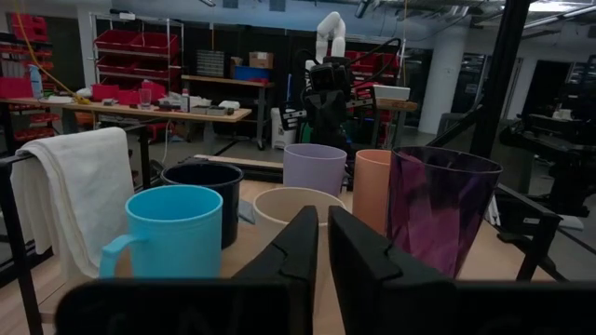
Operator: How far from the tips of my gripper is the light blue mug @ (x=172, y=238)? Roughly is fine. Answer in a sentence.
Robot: Right now, the light blue mug @ (x=172, y=238) is 192 millimetres from the gripper tips.
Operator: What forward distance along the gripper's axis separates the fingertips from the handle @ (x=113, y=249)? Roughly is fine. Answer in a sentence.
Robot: The approach-axis offset between the TCP and the handle @ (x=113, y=249) is 97 millimetres.
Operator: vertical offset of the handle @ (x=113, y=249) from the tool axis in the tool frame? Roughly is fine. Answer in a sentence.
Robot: The up/down offset of the handle @ (x=113, y=249) from the tool axis, in the tool frame, is 80 millimetres down.
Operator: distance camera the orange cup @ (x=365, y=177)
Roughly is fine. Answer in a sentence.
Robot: The estimated depth of the orange cup @ (x=365, y=177) from the camera is 361 millimetres.
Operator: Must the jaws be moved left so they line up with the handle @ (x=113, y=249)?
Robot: yes
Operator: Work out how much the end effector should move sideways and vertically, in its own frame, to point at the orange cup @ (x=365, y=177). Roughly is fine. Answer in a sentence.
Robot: The in-plane displacement from the gripper axis to the orange cup @ (x=365, y=177) amounts to 67 millimetres to the right and 76 millimetres down.
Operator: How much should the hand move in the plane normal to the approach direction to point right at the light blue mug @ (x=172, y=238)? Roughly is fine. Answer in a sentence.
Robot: Aligning the claw with the light blue mug @ (x=172, y=238) in the gripper's frame takes 119 millimetres to the left and 87 millimetres down.
